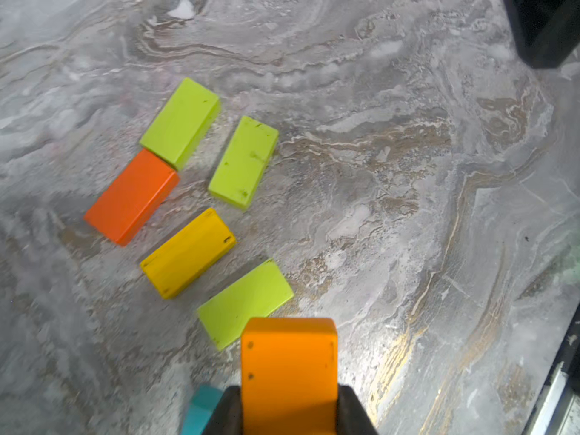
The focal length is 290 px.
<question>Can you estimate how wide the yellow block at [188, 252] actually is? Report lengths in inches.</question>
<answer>Roughly 1.2 in.</answer>
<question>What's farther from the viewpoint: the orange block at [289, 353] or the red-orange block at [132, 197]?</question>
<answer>The red-orange block.</answer>
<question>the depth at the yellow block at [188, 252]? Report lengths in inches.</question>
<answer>Roughly 7.5 in.</answer>
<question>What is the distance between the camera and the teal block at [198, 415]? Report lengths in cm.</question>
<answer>Roughly 17.7 cm.</answer>
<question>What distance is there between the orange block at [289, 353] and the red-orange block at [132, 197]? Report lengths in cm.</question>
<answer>Roughly 16.6 cm.</answer>
